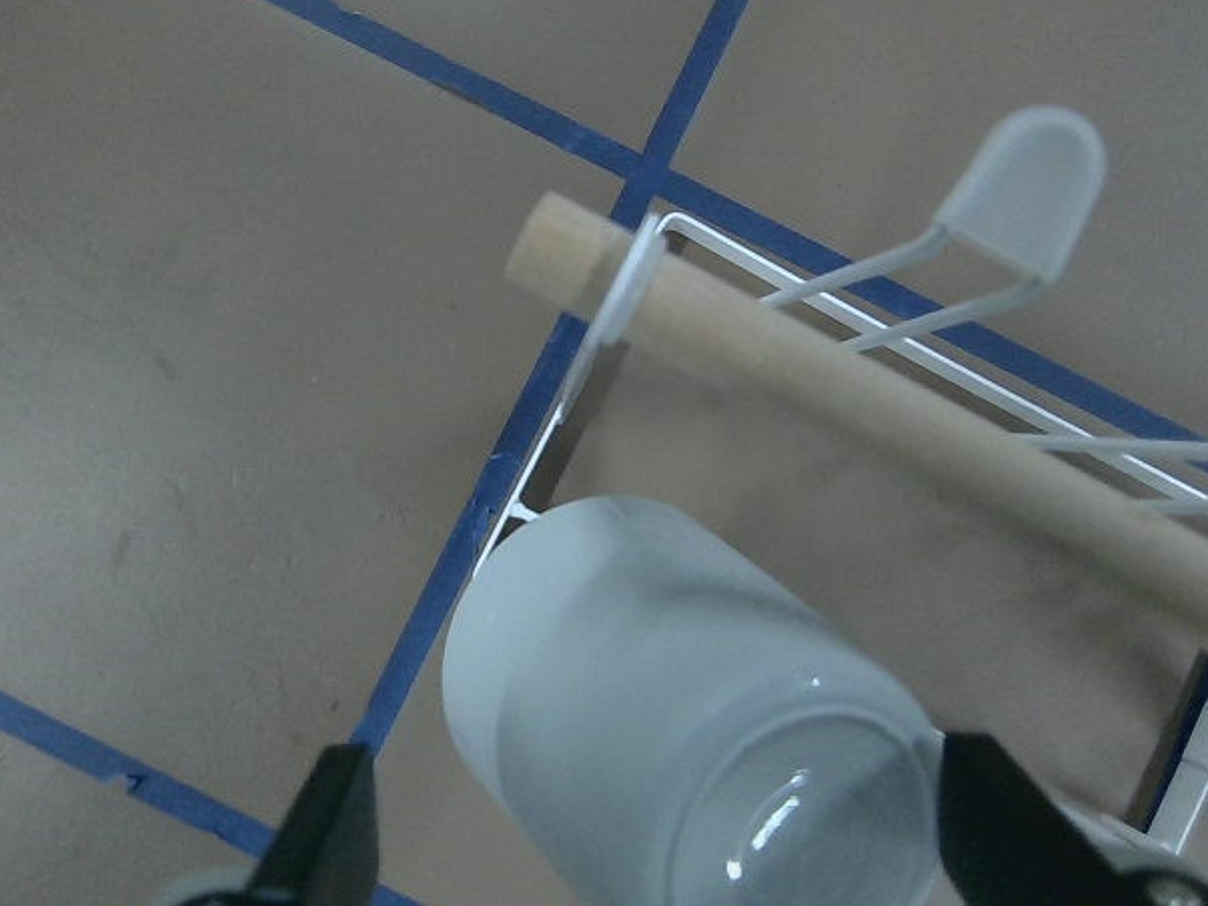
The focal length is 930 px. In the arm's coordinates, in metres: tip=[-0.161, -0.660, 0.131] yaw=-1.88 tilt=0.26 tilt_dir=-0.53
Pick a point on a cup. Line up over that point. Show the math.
Cup: pixel (680, 726)
Going straight down, the gripper lands at: (651, 760)
Offset right in the image ~ 0.001 m
Offset up in the image ~ 0.010 m
Image right, in the arm's axes = (cos(yaw), sin(yaw)) = (cos(-1.88), sin(-1.88)) = (-0.304, -0.953)
Image up, in the arm's axes = (-sin(yaw), cos(yaw)) = (0.953, -0.304)
Move = offset right * image right + offset up * image up = 0.001 * (-0.304, -0.953) + 0.010 * (0.953, -0.304) = (0.009, -0.004) m
Goal = tip + move = (-0.161, -0.660) + (0.009, -0.004) = (-0.152, -0.664) m
Distance to move = sqrt(0.009**2 + (-0.004)**2) = 0.010 m
Lined up already (within 0.02 m)? 0.010 < 0.02, so yes
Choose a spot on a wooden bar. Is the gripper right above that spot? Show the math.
Wooden bar: pixel (880, 395)
Going straight down, the gripper lands at: (651, 760)
Offset right in the image ~ 0.025 m
Offset up in the image ~ 0.054 m
Image right, in the arm's axes = (cos(yaw), sin(yaw)) = (cos(-1.88), sin(-1.88)) = (-0.304, -0.953)
Image up, in the arm's axes = (-sin(yaw), cos(yaw)) = (0.953, -0.304)
Move = offset right * image right + offset up * image up = 0.025 * (-0.304, -0.953) + 0.054 * (0.953, -0.304) = (0.044, -0.040) m
Goal = tip + move = (-0.161, -0.660) + (0.044, -0.040) = (-0.117, -0.700) m
Distance to move = sqrt(0.044**2 + (-0.040)**2) = 0.059 m
Lined up (within 0.02 m)? 0.059 >= 0.02, so no
